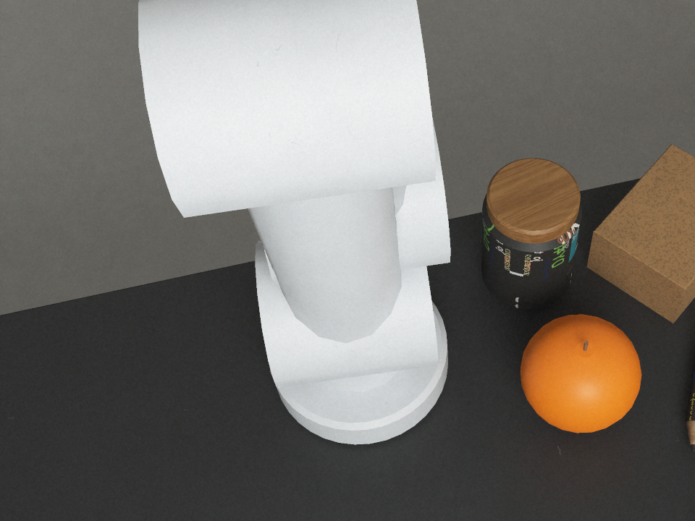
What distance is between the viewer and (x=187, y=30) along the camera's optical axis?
0.40 meters

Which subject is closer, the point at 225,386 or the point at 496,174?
the point at 496,174

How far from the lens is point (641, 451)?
2.401 feet

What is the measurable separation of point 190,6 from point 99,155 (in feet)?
4.88

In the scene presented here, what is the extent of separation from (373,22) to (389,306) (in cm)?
27.1

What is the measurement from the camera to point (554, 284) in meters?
0.77

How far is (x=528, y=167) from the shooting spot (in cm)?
73.1

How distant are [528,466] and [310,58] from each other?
425 mm

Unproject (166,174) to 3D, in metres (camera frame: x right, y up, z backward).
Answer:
(-0.071, 0.034, -0.414)

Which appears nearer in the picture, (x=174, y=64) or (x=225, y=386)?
(x=174, y=64)

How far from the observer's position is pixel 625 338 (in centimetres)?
71.0

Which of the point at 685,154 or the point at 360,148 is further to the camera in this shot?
the point at 685,154

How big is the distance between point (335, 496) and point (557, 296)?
221mm

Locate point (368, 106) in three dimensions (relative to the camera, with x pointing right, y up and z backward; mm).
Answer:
(8, 59, -402)

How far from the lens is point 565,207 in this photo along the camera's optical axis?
2.333 feet

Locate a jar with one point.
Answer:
[530, 232]

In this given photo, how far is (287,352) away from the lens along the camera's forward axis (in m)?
0.66

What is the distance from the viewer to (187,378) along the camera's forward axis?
79.6 centimetres
